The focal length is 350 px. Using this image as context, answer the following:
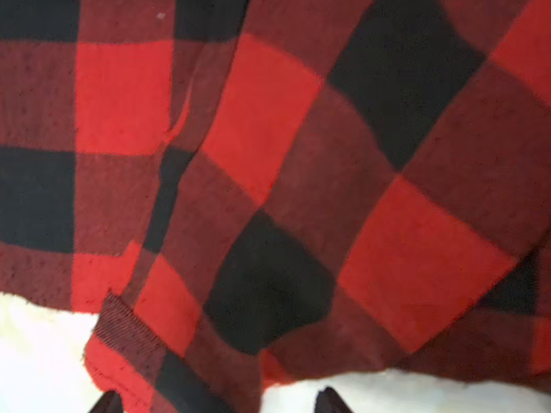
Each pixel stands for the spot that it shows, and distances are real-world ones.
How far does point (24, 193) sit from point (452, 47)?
0.521 feet

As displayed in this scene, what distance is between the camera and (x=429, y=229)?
0.121 metres

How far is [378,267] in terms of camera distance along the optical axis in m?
0.123

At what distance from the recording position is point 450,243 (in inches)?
4.76

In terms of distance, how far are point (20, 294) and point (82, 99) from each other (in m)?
0.085

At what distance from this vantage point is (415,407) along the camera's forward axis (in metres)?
0.135

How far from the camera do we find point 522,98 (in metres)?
0.114

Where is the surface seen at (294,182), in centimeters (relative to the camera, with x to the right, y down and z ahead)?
(0.5, -0.7, 11.8)

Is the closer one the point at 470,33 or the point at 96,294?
the point at 470,33

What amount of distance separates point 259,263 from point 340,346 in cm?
4.0

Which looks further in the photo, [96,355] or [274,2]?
[96,355]

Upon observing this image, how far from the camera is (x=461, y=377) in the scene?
130mm

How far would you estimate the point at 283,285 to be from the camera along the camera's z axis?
0.123 m

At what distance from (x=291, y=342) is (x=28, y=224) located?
0.115 meters

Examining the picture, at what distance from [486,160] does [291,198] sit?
0.058m

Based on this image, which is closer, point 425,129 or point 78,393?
point 425,129

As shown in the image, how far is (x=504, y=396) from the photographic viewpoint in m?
0.133

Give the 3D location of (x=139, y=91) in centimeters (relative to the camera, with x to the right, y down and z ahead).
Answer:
(-5.0, -3.9, 12.1)

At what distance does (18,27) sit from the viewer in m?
0.120

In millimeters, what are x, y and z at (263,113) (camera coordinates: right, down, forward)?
(-5, -28, 115)
